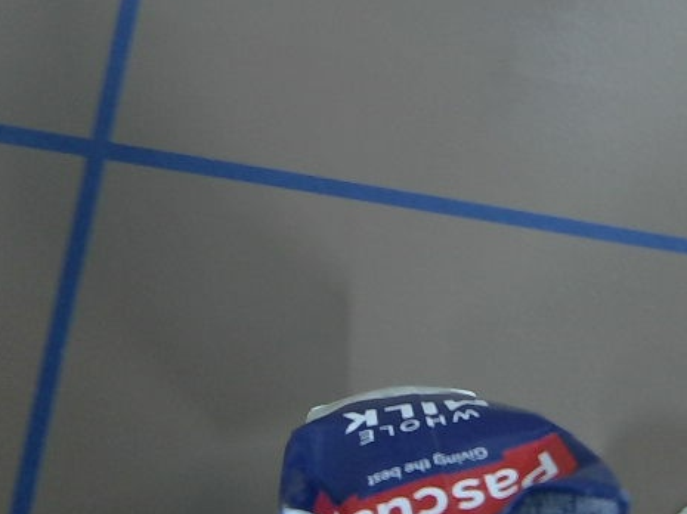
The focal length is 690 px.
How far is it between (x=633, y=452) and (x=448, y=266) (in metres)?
0.161

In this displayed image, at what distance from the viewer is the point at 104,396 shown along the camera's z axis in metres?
0.371

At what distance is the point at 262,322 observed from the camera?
385 millimetres

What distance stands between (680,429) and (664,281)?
9.2 cm

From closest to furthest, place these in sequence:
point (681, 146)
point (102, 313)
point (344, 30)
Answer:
point (102, 313) < point (344, 30) < point (681, 146)

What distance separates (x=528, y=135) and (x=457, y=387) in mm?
159

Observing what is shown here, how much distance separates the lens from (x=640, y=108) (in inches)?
16.81

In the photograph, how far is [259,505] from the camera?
379 millimetres

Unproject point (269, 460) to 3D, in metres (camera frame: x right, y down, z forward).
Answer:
(-0.040, 0.110, 0.381)

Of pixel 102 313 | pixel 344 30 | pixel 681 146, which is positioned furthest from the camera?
pixel 681 146

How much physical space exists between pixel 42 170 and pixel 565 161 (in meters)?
0.300

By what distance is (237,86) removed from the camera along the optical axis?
391mm

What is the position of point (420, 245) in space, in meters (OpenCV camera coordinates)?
(0.045, -0.006, 0.400)

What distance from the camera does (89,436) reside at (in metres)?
0.369

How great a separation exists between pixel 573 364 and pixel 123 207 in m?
0.275

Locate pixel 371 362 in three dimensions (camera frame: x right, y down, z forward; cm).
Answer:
(1.6, 6.0, 39.2)

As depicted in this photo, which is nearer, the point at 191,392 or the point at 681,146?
the point at 191,392

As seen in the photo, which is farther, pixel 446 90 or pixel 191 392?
pixel 446 90

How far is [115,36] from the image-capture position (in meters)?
0.383

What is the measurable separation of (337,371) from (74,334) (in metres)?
0.140

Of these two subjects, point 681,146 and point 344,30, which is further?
point 681,146

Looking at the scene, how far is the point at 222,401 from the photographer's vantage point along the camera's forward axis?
1.246 feet

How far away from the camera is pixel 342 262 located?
0.393 metres
